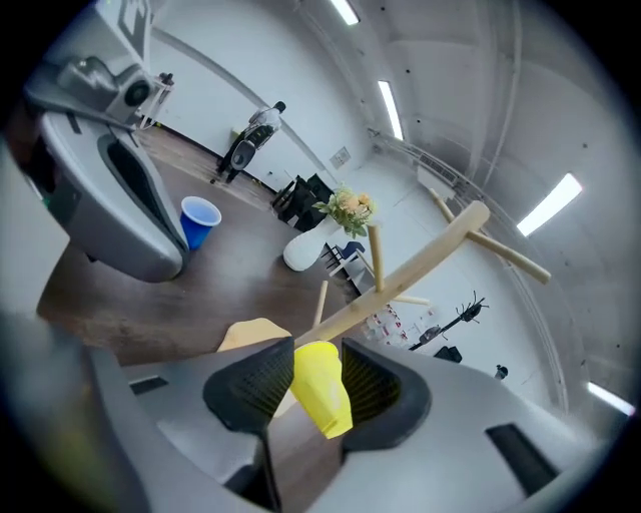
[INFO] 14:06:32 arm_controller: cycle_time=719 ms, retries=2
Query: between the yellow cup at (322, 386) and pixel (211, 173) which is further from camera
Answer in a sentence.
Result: In this photo, of the yellow cup at (322, 386) and pixel (211, 173), the more distant one is pixel (211, 173).
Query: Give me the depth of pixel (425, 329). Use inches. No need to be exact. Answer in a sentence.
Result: The range from the camera to pixel (425, 329) is 92 inches.
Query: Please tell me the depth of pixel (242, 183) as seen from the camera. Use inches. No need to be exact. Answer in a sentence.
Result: In this image, the depth of pixel (242, 183) is roughly 104 inches.
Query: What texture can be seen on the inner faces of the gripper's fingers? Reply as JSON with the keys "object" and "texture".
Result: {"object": "gripper fingers", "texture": "ridged"}
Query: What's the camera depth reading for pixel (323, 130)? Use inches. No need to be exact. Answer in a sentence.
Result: Looking through the camera, pixel (323, 130) is about 111 inches away.
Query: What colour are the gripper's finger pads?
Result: The gripper's finger pads are black.
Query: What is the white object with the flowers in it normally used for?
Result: It is a vase, which is normally used for holding and displaying flowers.
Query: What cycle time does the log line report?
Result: 719 ms
